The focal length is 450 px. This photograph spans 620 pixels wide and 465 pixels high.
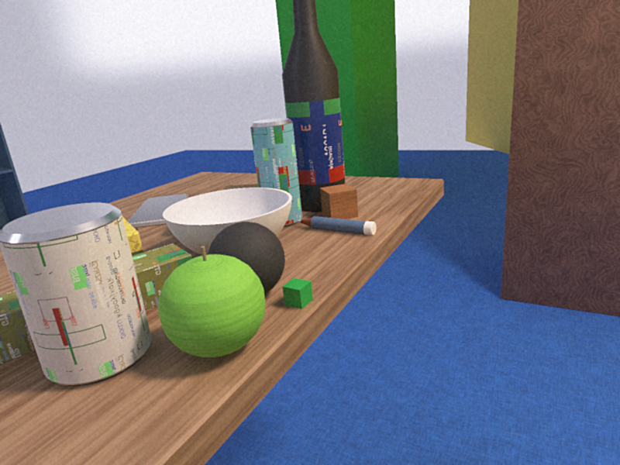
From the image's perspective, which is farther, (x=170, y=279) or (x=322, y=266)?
(x=322, y=266)

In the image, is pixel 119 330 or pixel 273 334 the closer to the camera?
pixel 119 330

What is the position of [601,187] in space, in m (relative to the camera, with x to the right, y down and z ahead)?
(0.947, -0.145, 1.451)

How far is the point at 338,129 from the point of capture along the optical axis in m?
0.61

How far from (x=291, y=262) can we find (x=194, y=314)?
7.62 inches

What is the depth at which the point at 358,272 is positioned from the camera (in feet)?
1.48

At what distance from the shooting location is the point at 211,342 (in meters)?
0.29

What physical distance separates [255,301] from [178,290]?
0.168 feet

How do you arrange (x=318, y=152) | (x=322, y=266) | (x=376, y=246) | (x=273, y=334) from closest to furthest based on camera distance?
(x=273, y=334) → (x=322, y=266) → (x=376, y=246) → (x=318, y=152)

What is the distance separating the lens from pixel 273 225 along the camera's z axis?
467mm

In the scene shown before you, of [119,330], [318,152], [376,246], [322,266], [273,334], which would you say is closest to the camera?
[119,330]

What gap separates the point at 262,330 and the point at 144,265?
130 mm

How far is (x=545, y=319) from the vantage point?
1.58 m

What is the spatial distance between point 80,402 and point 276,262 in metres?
0.17

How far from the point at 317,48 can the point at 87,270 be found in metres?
0.42

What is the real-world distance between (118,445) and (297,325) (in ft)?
0.48

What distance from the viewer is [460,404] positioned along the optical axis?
4.032 feet

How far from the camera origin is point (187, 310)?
28.5 cm

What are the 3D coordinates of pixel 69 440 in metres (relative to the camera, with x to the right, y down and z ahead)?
(-0.138, 0.119, 0.255)

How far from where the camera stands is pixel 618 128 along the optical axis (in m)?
1.38

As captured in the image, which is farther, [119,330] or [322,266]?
[322,266]

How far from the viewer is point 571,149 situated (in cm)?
145.4

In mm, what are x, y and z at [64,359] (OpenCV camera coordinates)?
(-160, 83, 290)
